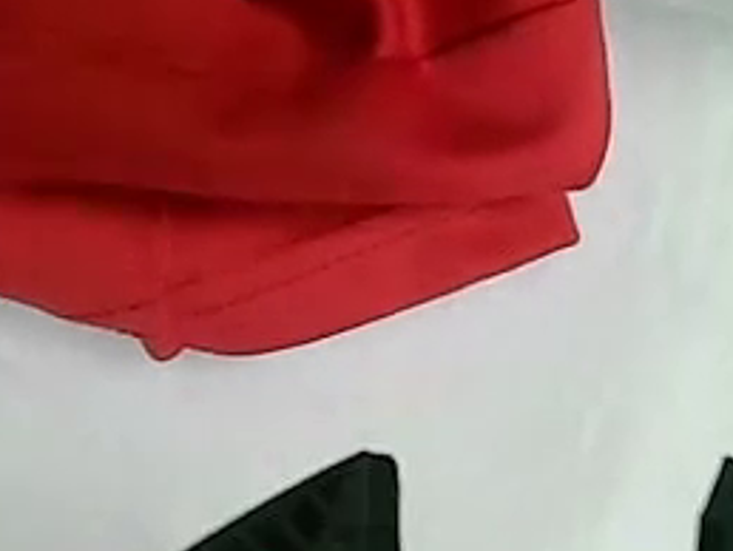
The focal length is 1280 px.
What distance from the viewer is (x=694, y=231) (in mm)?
205

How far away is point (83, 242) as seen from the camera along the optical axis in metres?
0.19

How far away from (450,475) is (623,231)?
49 millimetres

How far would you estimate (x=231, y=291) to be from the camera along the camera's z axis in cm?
19.7

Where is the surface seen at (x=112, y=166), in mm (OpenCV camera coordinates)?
(-36, -16, 188)

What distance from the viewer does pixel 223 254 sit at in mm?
195

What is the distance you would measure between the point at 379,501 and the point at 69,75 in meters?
0.09

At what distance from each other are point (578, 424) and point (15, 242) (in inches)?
3.63

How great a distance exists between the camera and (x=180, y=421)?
0.21 m

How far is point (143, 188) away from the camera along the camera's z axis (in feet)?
0.63

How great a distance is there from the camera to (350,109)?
0.19m

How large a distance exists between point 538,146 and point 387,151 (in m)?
0.02

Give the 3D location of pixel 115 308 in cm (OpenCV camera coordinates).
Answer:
(-3.8, 0.5, 19.6)

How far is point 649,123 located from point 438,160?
0.04m

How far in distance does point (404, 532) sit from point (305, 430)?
0.079ft

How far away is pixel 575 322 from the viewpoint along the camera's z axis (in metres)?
0.21

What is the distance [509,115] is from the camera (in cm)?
19.3

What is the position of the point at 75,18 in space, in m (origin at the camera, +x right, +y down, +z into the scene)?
(-0.041, -0.037, 0.188)
